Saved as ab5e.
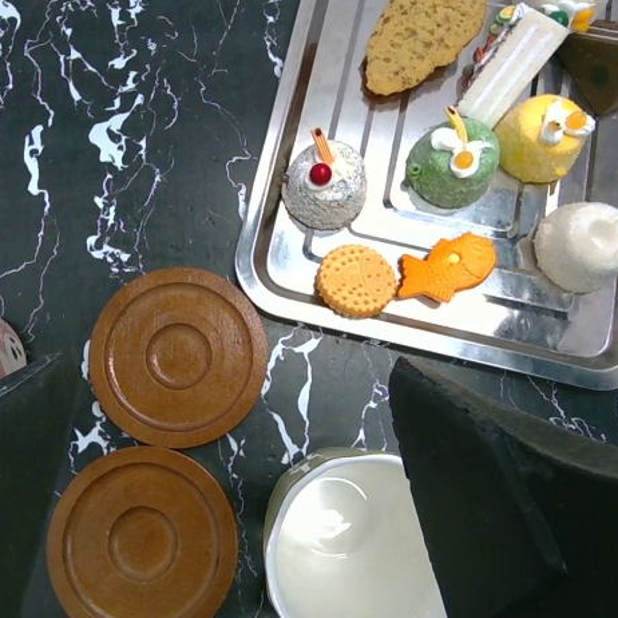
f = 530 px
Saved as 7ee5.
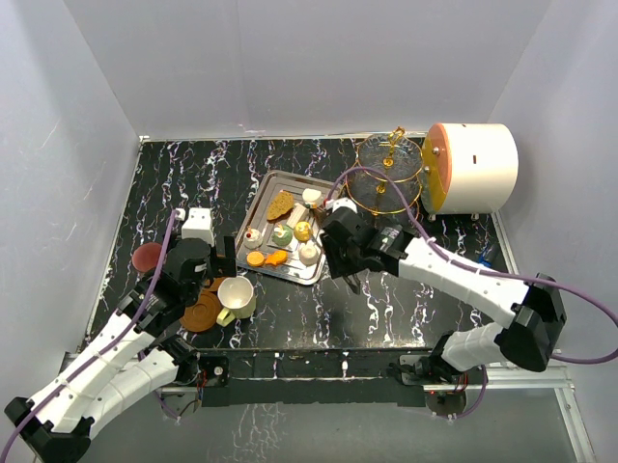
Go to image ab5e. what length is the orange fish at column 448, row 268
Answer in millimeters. around 62 millimeters
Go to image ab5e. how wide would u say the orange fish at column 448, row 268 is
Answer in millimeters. around 31 millimeters
